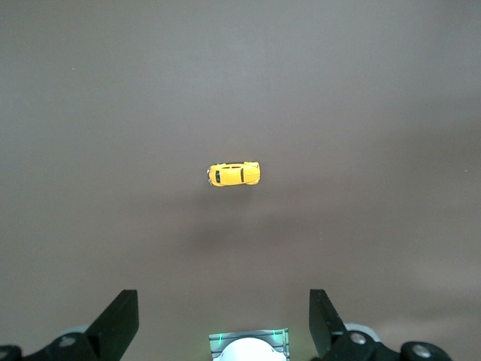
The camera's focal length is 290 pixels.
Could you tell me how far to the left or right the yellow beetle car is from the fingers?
left by 31mm

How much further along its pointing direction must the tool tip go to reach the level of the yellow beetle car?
431mm

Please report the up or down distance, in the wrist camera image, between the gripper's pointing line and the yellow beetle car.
up by 43mm

